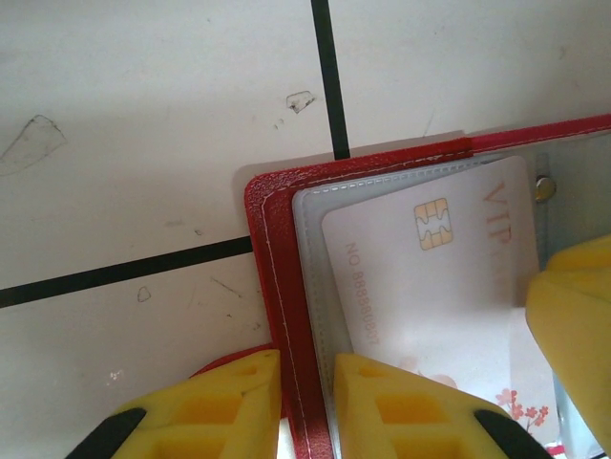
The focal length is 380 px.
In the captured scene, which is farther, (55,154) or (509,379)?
(509,379)

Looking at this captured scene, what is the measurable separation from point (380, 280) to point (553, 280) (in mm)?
38

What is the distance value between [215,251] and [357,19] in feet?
0.203

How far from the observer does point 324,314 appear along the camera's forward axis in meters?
0.090

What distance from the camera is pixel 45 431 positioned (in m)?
0.087

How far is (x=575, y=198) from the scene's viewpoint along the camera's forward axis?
100 mm

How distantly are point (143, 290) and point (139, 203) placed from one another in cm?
2.0

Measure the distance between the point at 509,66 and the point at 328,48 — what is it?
0.048m

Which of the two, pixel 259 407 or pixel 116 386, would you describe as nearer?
pixel 259 407

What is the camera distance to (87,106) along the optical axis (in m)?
0.077

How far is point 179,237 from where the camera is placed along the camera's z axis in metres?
0.085

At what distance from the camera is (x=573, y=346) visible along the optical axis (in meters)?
0.076

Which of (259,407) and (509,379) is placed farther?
(509,379)

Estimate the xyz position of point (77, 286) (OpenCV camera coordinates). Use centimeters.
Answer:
(-5.0, 1.2, 8.3)

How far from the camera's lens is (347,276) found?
89 mm

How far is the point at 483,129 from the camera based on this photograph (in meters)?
0.097

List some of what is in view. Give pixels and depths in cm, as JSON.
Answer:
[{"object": "red card holder", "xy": [269, 277], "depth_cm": 8.9}]

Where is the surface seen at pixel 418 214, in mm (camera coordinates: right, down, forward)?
(27, -4, 90)
